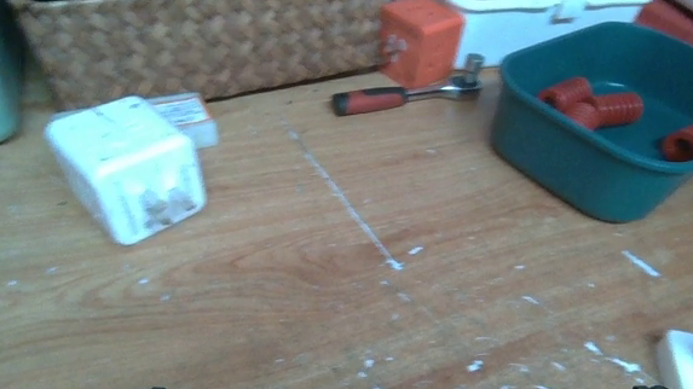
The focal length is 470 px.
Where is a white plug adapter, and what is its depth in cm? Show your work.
Position in the image: (133, 169)
Opposite edges: (102, 105), (164, 229)
Span in the image = sqrt((164 - 102)^2 + (229 - 105)^2) = 139 px
Real span ≈ 7.5 cm
Distance from the camera = focal length * real span / span in the image = 470 * 7.5 / 139 = 25.4 cm
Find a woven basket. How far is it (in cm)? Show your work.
Position in the image: (215, 42)
Opposite edges: (34, 53), (378, 29)
Span in the image = sqrt((378 - 34)^2 + (53 - 29)^2) = 345 px
Real span ≈ 24.9 cm
Distance from the camera = focal length * real span / span in the image = 470 * 24.9 / 345 = 33.9 cm
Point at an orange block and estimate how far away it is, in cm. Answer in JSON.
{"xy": [420, 28], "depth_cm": 40.0}
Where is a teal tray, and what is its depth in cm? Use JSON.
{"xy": [611, 173], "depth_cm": 31.2}
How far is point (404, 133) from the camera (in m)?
0.39
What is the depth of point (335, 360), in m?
0.24
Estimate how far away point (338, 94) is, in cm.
38.6
